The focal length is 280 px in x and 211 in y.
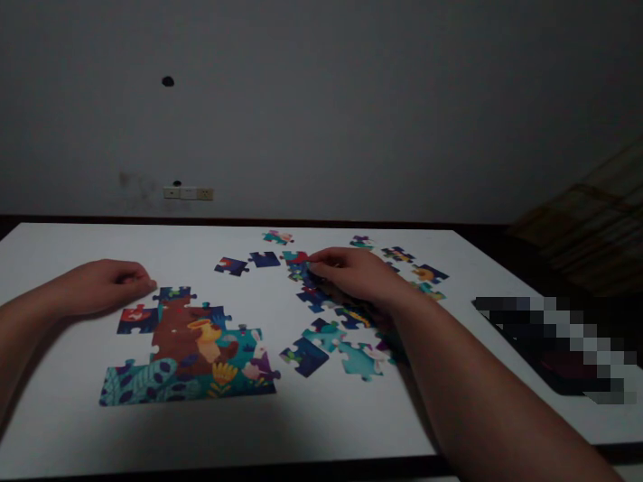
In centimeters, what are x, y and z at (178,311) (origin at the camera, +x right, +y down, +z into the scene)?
(-18.4, 12.5, 33.1)

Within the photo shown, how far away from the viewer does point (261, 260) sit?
0.468 m

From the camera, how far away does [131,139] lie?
1003mm

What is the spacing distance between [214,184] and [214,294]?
109.7 cm

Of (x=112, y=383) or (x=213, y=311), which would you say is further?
(x=213, y=311)

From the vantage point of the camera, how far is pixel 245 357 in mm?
309

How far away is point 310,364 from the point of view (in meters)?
0.331

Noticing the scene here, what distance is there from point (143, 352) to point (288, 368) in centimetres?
16.9

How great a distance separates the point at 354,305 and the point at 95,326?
0.356 meters

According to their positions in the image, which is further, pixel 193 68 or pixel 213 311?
pixel 193 68

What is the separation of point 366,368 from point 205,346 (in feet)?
0.622

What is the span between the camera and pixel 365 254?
0.415m

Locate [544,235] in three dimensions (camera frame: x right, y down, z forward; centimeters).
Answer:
(122.3, -3.1, 214.5)

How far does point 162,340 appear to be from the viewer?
0.290m

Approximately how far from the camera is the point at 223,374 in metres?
0.283

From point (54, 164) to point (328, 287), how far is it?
4.246 feet

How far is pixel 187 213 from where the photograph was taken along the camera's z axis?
56.30 inches

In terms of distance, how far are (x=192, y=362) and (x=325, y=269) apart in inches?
9.01

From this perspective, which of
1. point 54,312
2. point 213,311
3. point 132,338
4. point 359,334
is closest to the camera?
point 54,312

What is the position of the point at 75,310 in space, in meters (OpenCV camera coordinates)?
(-0.270, 0.105, 0.244)

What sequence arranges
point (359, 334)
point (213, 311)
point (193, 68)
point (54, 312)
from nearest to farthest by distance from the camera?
1. point (54, 312)
2. point (213, 311)
3. point (359, 334)
4. point (193, 68)

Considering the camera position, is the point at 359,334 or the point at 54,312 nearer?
the point at 54,312

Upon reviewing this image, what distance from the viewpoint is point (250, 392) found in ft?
0.916
